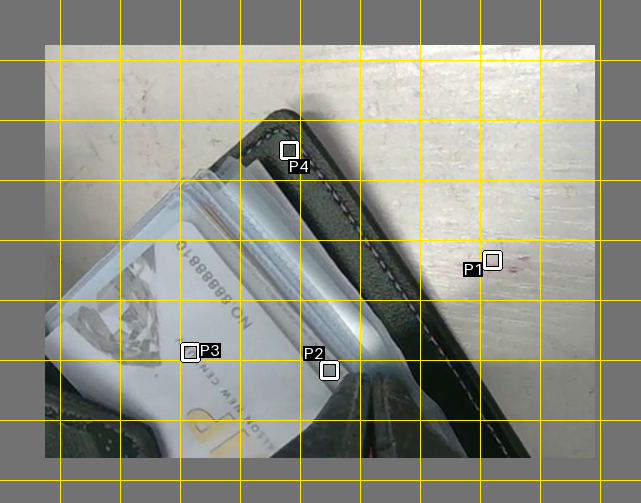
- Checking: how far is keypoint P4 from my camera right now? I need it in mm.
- 141 millimeters
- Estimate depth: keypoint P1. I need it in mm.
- 132 millimeters
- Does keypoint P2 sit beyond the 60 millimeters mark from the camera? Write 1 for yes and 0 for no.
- 1
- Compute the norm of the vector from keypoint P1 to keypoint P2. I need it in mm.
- 43 millimeters
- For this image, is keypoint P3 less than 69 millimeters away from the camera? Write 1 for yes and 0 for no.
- 0
